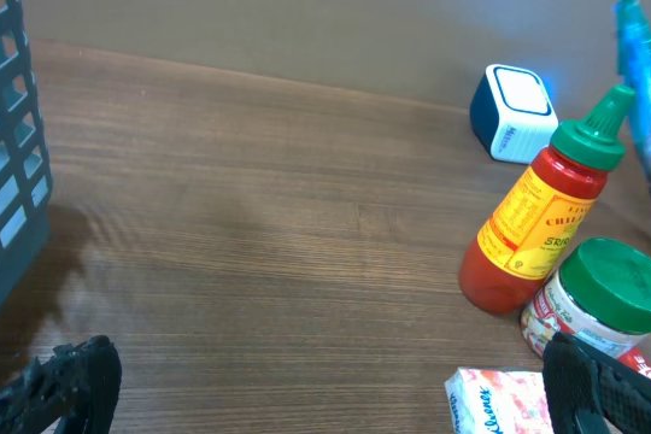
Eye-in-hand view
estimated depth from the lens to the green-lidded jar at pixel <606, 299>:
0.241 metres
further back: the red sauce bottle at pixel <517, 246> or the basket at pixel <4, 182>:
the red sauce bottle
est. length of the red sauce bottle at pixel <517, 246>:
0.181 metres
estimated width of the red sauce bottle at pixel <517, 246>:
0.047 metres
